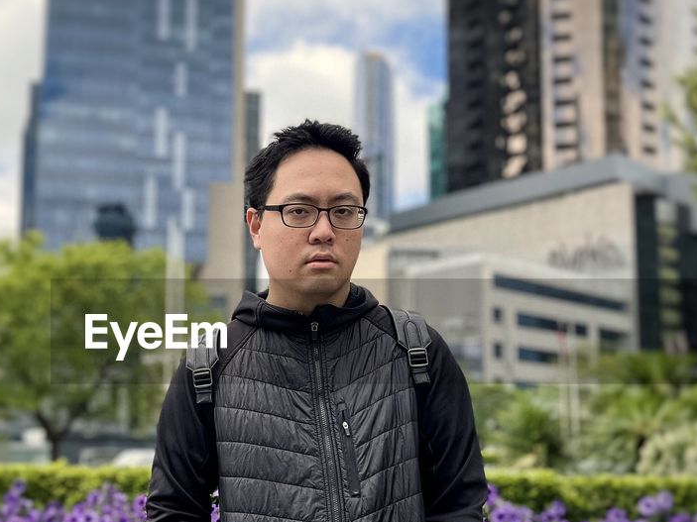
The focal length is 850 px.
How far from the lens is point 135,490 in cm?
463

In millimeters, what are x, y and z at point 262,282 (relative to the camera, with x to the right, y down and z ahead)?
(-439, 111, 4254)

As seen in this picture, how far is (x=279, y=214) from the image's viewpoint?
1746 mm

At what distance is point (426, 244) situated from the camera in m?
75.8

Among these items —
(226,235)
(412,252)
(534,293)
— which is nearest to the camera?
(226,235)

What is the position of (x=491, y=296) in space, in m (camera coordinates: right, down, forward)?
(1.04, 0.27, 6.47)

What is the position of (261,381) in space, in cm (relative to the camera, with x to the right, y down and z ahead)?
(-18, 26, 177)

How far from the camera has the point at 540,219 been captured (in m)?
69.7

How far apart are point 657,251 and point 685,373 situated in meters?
56.3

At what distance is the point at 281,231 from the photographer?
1737mm

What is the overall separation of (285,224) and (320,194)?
94mm

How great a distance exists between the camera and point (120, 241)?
14.7 meters

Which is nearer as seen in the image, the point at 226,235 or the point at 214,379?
the point at 214,379

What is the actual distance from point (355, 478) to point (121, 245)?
13.0m

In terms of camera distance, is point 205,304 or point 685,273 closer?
point 205,304

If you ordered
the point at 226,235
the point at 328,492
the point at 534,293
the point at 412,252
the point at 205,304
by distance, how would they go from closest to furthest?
the point at 328,492 → the point at 205,304 → the point at 226,235 → the point at 534,293 → the point at 412,252

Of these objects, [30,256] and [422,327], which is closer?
[422,327]

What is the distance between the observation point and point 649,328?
46967 mm

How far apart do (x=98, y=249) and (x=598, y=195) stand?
56298mm

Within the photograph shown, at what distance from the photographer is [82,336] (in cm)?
354

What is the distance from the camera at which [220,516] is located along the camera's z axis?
1.70 meters

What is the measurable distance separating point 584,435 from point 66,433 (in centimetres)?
562

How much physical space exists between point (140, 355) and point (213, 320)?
15.0 inches
